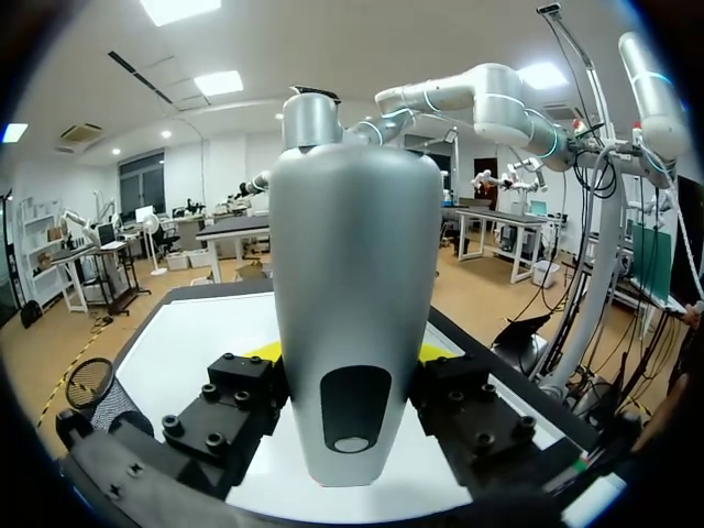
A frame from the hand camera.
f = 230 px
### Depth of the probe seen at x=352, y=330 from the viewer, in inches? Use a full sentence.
Looking through the camera, the probe seen at x=352, y=330 is about 2.6 inches away.

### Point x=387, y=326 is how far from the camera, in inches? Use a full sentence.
The estimated depth of point x=387, y=326 from the camera is 2.6 inches.

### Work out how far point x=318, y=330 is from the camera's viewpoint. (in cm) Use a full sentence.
The depth of point x=318, y=330 is 6.7 centimeters.

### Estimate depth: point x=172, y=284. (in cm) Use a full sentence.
Point x=172, y=284 has a depth from the camera of 245.7 centimeters.

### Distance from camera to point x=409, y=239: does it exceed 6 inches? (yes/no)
No.

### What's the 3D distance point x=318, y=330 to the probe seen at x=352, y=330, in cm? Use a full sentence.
The Euclidean distance from point x=318, y=330 to the probe seen at x=352, y=330 measures 1.0 centimeters.

